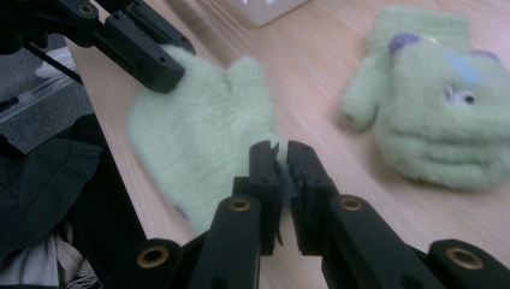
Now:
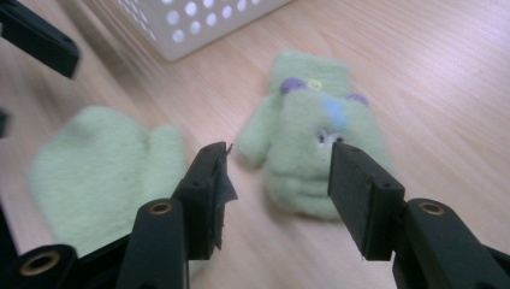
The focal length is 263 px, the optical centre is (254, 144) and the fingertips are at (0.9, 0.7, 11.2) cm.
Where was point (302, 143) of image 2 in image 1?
[428, 100]
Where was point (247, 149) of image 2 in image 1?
[353, 110]
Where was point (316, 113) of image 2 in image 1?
[442, 68]
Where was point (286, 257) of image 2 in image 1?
[398, 226]
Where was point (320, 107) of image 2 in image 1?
[445, 62]
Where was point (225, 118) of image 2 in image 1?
[321, 81]
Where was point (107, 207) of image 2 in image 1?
[199, 151]
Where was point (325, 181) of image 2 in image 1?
[452, 144]
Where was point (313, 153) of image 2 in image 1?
[440, 111]
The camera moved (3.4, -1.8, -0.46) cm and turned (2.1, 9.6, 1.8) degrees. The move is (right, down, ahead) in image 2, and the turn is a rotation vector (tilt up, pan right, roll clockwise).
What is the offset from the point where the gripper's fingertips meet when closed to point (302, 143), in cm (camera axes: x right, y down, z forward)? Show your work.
In image 1: (428, 100)
Lens distortion: small
Corrected for the turn = (428, 100) rotated by (-2.1, -9.6, -1.8) degrees = (369, 109)
Shift in x = 369 - 302 = 67 px
Pixels from centre = 369 - 254 = 115 px
Depth = (focal length * move right - pixels from centre * move ahead) / shift = (263 * 3.4 - 115 * (-0.46)) / 67 = (894.2 - (-52.9)) / 67 = 947.1 / 67 = 14.1 cm
Right of the camera = (x - centre x) * depth / focal length = (302 - 254) * 14.1 / 263 = 2.6 cm
Down from the camera = (y - centre y) * depth / focal length = (143 - 144) * 14.1 / 263 = -0.1 cm
Offset = (right, down, depth) - fingertips = (2.6, -0.1, 14.1) - (0.9, 0.7, 11.2) = (1.7, -0.8, 2.9) cm
Between the fingers? no
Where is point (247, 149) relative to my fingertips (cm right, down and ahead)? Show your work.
In image 1: (353, 110)
Lens distortion: small
Corrected for the turn = (353, 110) rotated by (-2.1, -9.6, -1.8) degrees = (304, 119)
Shift in x = 304 - 247 = 57 px
Pixels from centre = 304 - 254 = 50 px
Depth = (focal length * move right - pixels from centre * move ahead) / shift = (263 * 3.4 - 50 * (-0.46)) / 57 = (894.2 - (-23)) / 57 = 917.2 / 57 = 16.1 cm
Right of the camera = (x - centre x) * depth / focal length = (247 - 254) * 16.1 / 263 = -0.4 cm
Down from the camera = (y - centre y) * depth / focal length = (149 - 144) * 16.1 / 263 = 0.3 cm
Offset = (right, down, depth) - fingertips = (-0.4, 0.3, 16.1) - (0.9, 0.7, 11.2) = (-1.3, -0.4, 4.9) cm
Between the fingers? no
